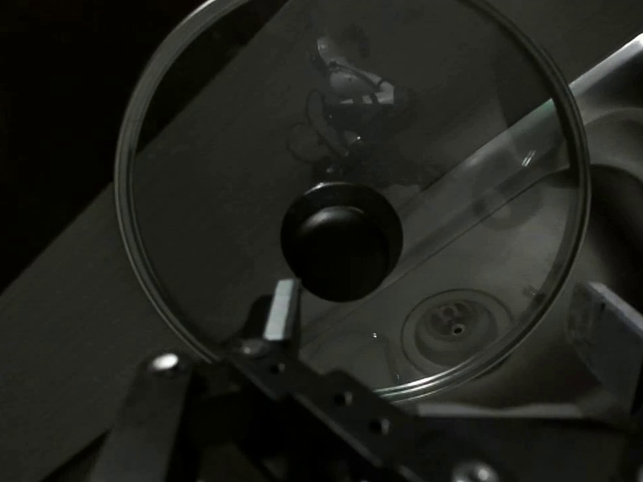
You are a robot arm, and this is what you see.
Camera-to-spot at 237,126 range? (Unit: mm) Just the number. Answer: 260
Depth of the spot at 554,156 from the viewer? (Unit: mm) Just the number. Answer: 252
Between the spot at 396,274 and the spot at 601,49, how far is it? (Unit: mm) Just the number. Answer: 155
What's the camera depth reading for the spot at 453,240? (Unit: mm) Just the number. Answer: 280
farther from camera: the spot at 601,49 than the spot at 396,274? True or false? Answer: false
